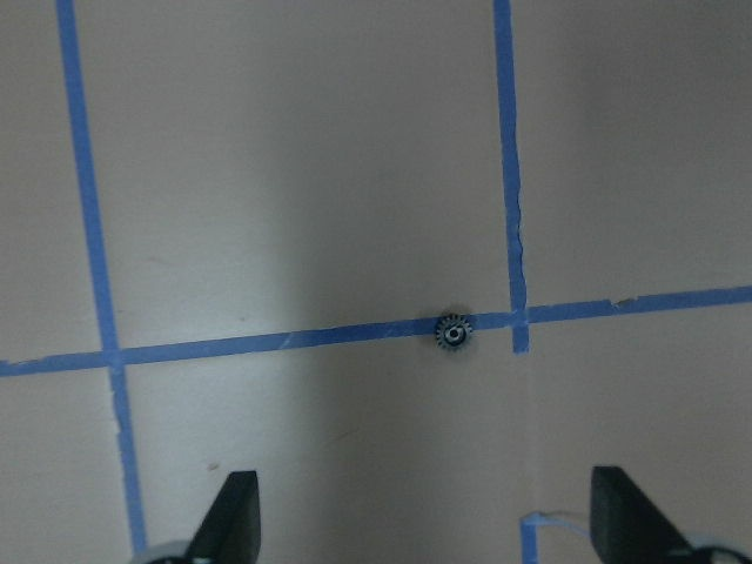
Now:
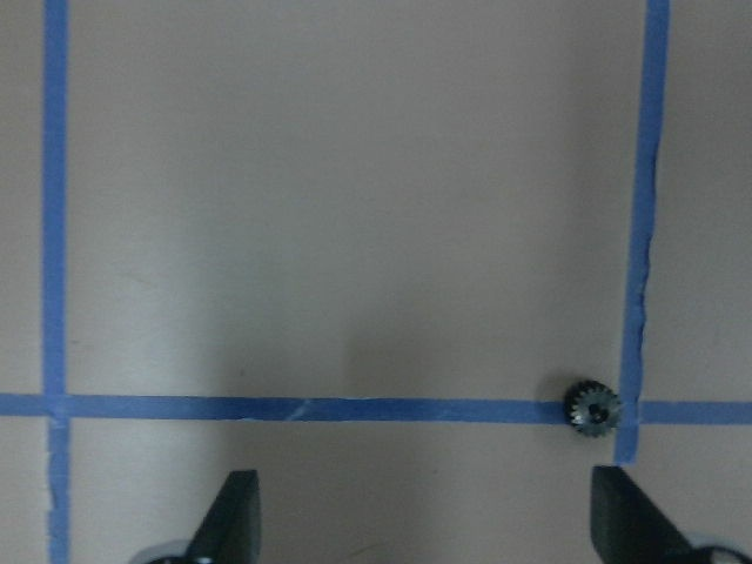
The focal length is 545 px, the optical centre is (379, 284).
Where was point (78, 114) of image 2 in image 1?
out of view
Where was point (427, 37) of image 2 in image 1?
out of view
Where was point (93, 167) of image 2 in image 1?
out of view
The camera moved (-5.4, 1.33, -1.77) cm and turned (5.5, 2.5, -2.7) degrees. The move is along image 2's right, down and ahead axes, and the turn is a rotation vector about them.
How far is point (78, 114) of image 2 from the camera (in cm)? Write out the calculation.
In image 1: out of view, so can't triangulate
Estimated depth ≈ 22.3 cm
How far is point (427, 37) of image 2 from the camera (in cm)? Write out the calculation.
In image 1: out of view, so can't triangulate
Estimated depth ≈ 22.0 cm
